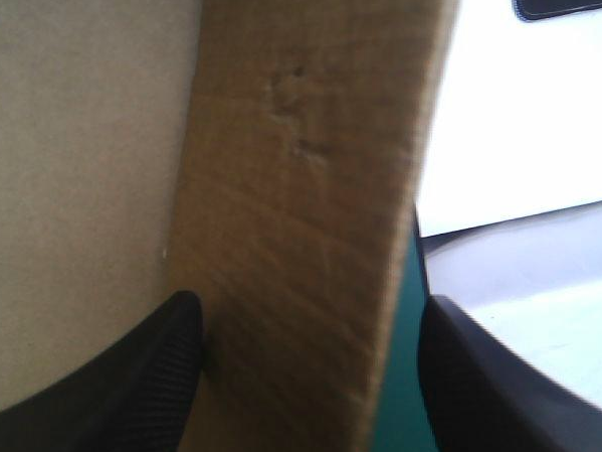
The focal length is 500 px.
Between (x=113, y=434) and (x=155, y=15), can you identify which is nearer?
(x=113, y=434)

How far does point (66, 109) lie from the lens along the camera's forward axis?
165 millimetres

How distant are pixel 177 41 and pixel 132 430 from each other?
0.417ft

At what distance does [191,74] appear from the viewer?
166 mm

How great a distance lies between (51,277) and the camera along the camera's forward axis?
0.571ft

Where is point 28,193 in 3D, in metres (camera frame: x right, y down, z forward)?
(-0.091, -0.011, 0.168)

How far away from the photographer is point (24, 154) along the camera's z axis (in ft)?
0.544

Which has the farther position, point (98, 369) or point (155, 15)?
point (155, 15)

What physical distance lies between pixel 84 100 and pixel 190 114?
0.035 metres

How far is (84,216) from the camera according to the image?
17.2 cm

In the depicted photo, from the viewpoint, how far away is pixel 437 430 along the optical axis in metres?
0.110

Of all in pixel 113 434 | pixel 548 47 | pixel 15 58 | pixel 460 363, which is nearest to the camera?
pixel 113 434

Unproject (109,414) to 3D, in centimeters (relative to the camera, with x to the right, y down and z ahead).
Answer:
(-2.7, 2.6, 7.2)

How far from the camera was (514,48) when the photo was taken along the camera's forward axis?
0.228 meters

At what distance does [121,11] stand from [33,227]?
0.078 meters

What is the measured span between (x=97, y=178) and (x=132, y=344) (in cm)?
9.4

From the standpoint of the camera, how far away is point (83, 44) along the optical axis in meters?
0.162

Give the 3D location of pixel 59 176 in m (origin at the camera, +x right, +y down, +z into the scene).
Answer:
(-0.081, -0.017, 0.168)

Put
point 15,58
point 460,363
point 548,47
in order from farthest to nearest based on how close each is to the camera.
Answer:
point 548,47, point 15,58, point 460,363

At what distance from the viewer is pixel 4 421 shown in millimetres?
69

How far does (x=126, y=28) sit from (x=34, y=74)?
0.033m

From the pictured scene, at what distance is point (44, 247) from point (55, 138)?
0.122 ft

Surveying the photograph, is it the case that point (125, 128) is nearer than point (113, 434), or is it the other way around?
point (113, 434)
